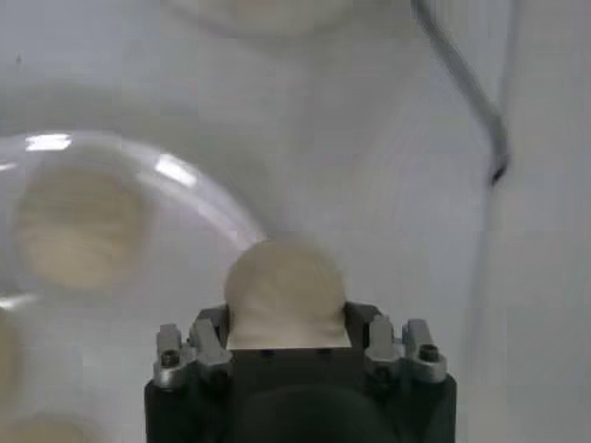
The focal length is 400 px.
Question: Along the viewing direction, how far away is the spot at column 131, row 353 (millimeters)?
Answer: About 293 millimeters.

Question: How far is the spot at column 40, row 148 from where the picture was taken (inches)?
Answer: About 10.5 inches.

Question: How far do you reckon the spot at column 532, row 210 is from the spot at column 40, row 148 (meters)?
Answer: About 0.464 meters.

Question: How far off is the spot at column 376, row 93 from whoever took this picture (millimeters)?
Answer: About 385 millimeters.

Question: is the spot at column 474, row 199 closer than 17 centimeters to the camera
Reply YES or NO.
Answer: NO.

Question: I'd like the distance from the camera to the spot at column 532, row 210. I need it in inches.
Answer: About 17.1 inches.

